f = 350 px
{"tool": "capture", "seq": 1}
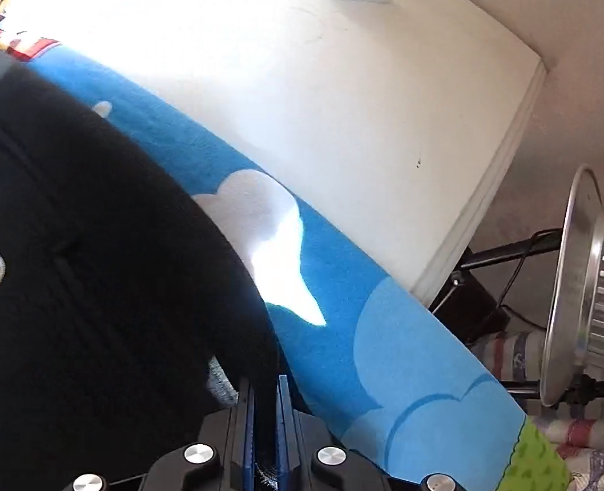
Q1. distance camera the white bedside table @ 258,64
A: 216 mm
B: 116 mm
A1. A

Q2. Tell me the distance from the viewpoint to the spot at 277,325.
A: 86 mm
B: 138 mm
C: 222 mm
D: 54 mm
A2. B

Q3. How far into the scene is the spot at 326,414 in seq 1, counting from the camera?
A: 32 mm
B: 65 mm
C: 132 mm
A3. C

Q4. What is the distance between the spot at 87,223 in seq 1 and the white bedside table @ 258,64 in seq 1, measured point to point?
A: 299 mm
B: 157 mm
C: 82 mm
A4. B

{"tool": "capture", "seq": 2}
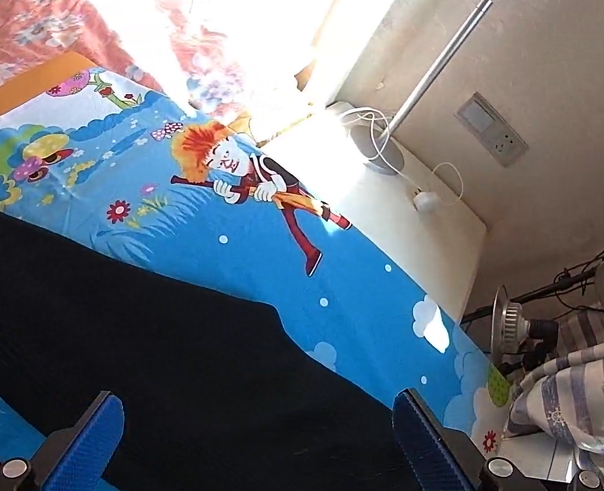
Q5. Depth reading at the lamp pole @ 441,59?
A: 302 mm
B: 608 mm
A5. B

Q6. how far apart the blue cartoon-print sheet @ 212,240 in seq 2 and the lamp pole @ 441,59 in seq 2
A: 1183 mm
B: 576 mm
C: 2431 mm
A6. B

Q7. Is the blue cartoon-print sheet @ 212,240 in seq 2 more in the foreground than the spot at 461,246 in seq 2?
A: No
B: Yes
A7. B

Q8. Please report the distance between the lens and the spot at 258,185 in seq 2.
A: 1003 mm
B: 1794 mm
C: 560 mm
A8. C

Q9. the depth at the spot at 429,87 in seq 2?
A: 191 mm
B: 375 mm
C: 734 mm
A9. C

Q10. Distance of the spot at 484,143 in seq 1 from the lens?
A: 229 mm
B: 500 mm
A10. A

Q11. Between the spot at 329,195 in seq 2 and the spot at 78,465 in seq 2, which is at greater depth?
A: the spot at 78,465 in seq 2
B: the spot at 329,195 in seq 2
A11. B

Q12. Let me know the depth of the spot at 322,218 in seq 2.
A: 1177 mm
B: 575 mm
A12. B

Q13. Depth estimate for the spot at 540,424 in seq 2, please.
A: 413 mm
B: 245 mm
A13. A

